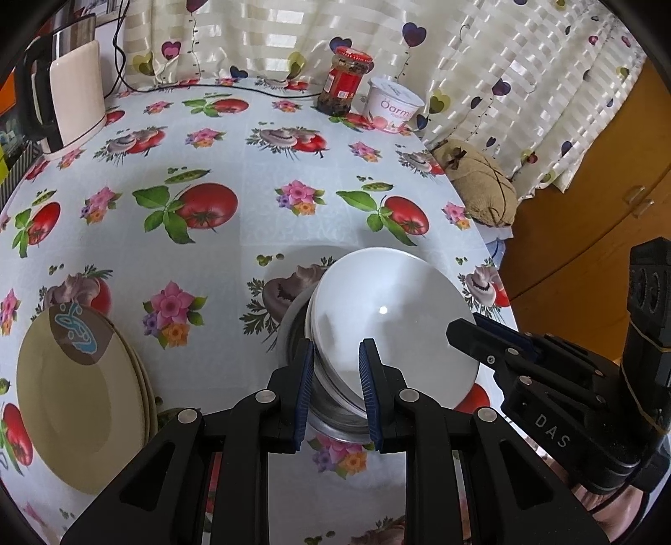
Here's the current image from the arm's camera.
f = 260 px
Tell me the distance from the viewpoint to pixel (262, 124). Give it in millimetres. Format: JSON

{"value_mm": 334}

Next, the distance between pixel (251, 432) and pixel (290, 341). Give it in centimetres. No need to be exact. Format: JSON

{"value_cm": 11}

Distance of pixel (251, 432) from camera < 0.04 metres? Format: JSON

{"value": false}

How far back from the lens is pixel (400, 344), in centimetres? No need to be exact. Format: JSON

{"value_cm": 17}

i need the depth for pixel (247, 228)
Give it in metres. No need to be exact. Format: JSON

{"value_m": 0.24}

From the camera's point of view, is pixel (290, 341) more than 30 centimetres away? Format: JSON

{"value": false}

